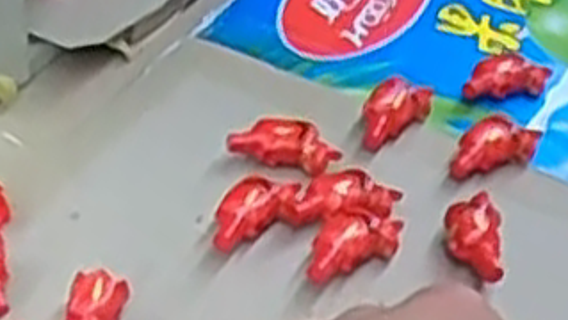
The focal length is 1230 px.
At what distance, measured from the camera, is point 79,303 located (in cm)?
36.5

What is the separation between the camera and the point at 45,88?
459mm

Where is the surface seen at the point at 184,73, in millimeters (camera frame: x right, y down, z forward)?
(-38, -33, 469)

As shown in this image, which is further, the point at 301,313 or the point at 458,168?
the point at 458,168

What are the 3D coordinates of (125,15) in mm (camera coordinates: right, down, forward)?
(-61, -56, 470)

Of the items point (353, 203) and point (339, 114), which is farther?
point (339, 114)

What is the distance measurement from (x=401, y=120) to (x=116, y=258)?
0.12 meters

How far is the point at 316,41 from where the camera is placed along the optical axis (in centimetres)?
49.2

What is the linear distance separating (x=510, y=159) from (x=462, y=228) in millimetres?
50

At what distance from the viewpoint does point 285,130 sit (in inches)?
16.83

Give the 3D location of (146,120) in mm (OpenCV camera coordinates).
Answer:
(-50, -15, 448)

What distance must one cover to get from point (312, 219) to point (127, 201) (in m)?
0.06

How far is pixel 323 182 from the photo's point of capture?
41.1 centimetres

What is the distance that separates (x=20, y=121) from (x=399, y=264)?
0.15 metres

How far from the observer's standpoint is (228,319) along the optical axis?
380mm

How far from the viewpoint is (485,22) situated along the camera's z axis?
0.51 meters

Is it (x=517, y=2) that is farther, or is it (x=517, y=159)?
(x=517, y=2)

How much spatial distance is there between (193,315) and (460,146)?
0.385 feet

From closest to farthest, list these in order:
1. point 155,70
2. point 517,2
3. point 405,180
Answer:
point 405,180
point 155,70
point 517,2

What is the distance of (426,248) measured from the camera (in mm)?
408

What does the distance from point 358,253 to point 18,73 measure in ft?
0.49

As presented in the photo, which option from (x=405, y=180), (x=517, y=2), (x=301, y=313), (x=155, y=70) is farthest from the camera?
(x=517, y=2)

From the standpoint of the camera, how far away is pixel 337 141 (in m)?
0.45
